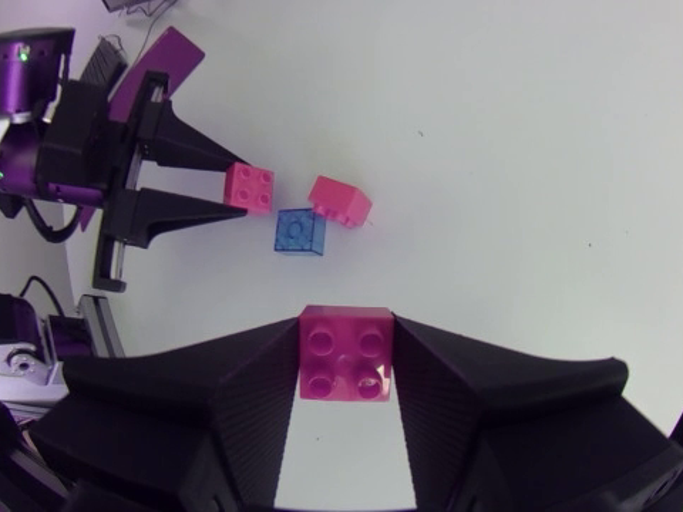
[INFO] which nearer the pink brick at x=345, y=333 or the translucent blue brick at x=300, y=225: The pink brick
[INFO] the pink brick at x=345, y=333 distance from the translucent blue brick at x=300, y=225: 14 cm
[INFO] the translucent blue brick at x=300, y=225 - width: 4 cm
